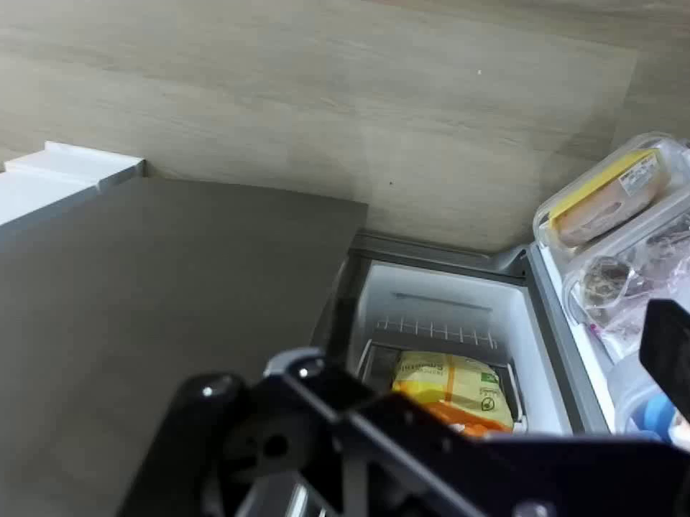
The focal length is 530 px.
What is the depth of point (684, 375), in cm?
13.7
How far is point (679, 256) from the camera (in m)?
0.63
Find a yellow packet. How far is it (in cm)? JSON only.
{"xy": [450, 388], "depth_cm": 89.7}
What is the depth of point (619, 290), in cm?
64.9
